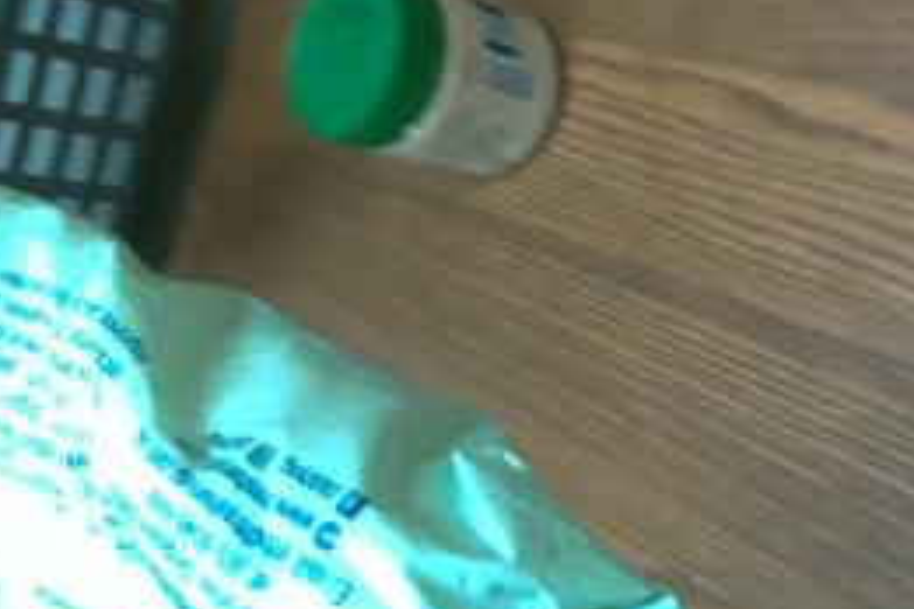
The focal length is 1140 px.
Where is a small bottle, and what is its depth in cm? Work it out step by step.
Pixel: (421, 68)
Opposite edges: (296, 36), (555, 101)
Apparent size = √((555 - 296)² + (101 - 36)²) = 267 px
Physical size ≈ 9.9 cm
Distance = focal length × physical size / apparent size = 1140 × 9.9 / 267 = 42.3 cm
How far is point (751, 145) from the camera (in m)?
0.367
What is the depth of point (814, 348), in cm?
34.0
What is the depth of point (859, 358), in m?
0.329
